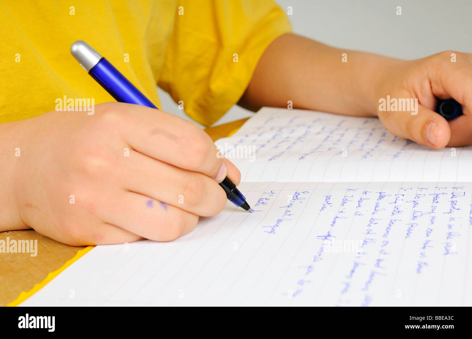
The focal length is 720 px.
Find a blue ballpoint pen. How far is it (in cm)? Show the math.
Location: (131, 97)
Edge pixels: (73, 44), (251, 210)
Span in the image = √((251 - 73)² + (210 - 44)²) = 243 px
True span ≈ 12.8 cm
Distance from the camera = focal length · true span / span in the image = 720 · 12.8 / 243 = 37.9 cm
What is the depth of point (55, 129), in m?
0.376
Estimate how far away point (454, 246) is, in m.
0.346
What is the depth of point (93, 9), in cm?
51.1
